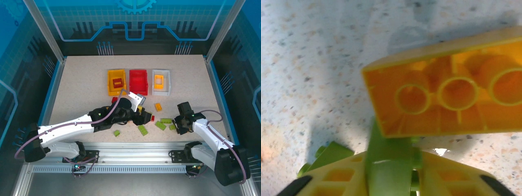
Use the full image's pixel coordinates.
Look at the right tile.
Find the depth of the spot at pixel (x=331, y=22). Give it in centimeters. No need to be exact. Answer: 8
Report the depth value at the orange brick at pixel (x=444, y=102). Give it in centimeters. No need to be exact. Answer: 6
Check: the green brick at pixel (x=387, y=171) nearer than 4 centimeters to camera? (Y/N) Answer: N
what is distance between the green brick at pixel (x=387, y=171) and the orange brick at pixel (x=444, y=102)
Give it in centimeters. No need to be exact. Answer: 4
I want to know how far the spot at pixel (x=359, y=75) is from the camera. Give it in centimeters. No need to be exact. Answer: 9
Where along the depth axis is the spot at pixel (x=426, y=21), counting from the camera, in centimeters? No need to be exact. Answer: 7
